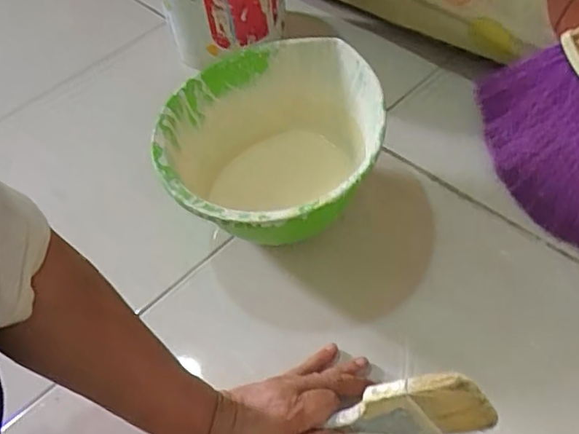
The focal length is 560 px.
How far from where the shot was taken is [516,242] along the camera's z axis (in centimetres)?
61.0

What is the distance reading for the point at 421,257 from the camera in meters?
0.642

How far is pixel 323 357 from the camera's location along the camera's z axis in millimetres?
522

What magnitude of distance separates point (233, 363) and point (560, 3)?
54.3cm

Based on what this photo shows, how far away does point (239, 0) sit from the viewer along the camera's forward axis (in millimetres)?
795

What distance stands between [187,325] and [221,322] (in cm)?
3.5

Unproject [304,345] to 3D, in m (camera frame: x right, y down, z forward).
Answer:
(0.015, 0.126, 0.551)

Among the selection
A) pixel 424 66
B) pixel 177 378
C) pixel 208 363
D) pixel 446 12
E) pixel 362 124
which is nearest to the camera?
pixel 177 378

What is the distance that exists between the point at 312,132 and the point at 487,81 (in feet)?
0.818

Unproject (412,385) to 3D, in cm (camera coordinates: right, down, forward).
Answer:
(8.7, 11.9, 39.7)

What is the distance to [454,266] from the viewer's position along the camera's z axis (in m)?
0.622

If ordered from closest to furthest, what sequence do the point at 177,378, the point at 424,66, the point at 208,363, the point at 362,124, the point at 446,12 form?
the point at 177,378
the point at 208,363
the point at 362,124
the point at 446,12
the point at 424,66

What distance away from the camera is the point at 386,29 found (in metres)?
0.882

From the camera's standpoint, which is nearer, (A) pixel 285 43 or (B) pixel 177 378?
(B) pixel 177 378

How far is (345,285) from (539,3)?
1.231ft

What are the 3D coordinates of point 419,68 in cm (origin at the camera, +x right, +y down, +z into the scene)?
(20.5, -23.3, 88.1)

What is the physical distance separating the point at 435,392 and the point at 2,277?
29.2 centimetres

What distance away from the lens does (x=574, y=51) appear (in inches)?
23.31

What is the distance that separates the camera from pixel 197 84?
613mm

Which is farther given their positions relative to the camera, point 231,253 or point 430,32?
point 430,32

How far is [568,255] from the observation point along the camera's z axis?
587 millimetres

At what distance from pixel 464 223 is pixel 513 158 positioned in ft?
0.305

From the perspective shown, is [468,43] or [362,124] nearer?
[362,124]
